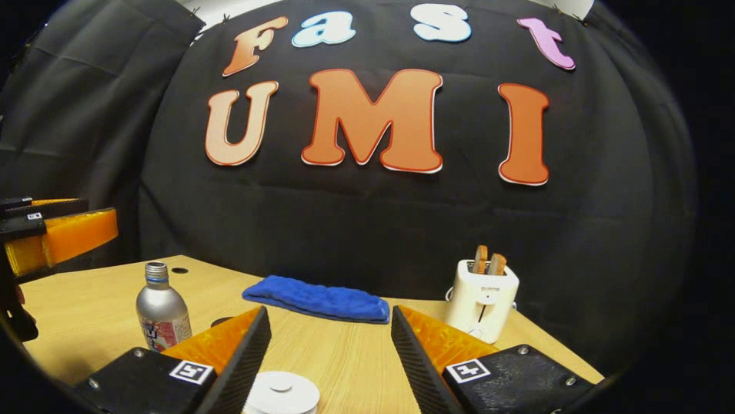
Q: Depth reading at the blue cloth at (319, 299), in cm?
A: Roughly 53.9 centimetres
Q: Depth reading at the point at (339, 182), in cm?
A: Roughly 63.0 centimetres
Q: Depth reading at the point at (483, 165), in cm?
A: Roughly 53.6 centimetres
